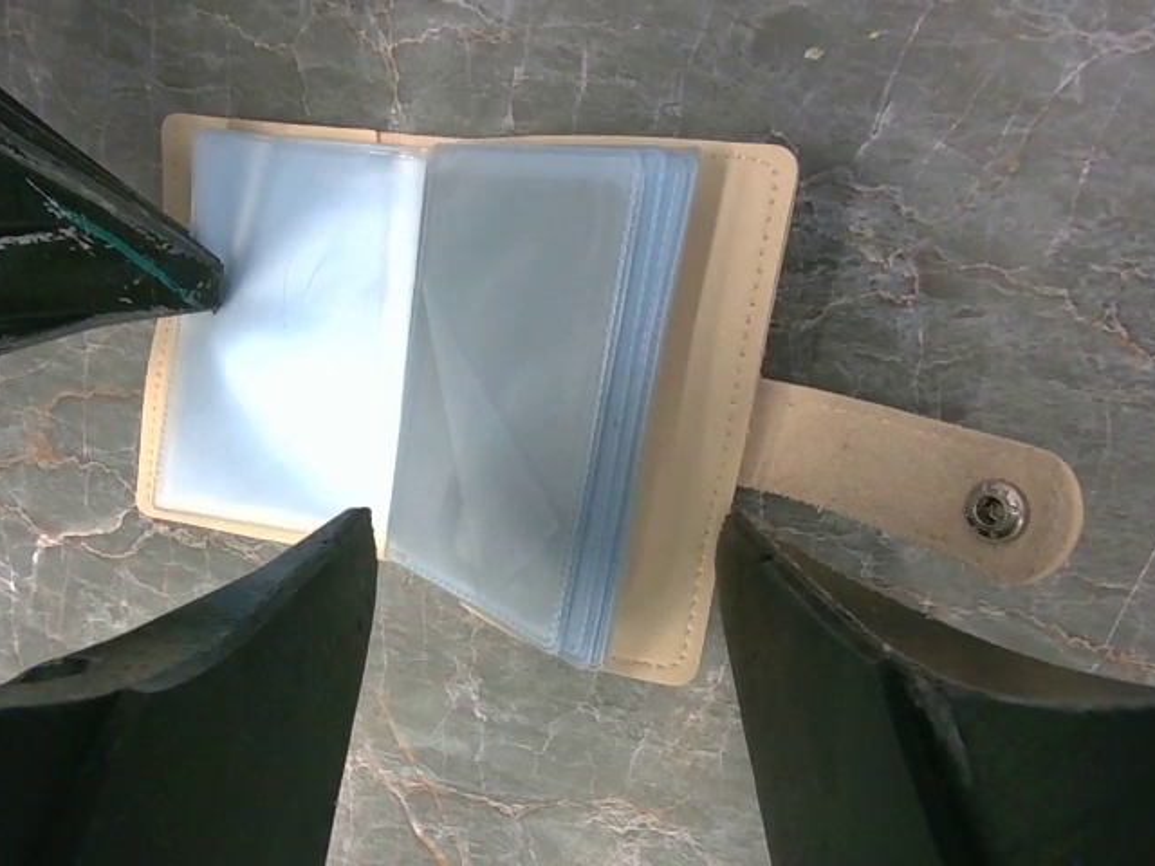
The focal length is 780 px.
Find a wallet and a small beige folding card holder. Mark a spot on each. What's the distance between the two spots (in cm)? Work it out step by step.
Wallet: at (470, 361), depth ~ 17.0 cm
Small beige folding card holder: at (847, 441), depth ~ 16.2 cm
Difference across the image ~ 8.1 cm
Depth difference = 17.0 - 16.2 = 0.8 cm
Total distance = sqrt(difference across the image**2 + depth difference**2) = sqrt(8.1**2 + 0.8**2) = 8.1 cm
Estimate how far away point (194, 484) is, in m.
0.198
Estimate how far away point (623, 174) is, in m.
0.146
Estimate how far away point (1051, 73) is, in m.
0.148
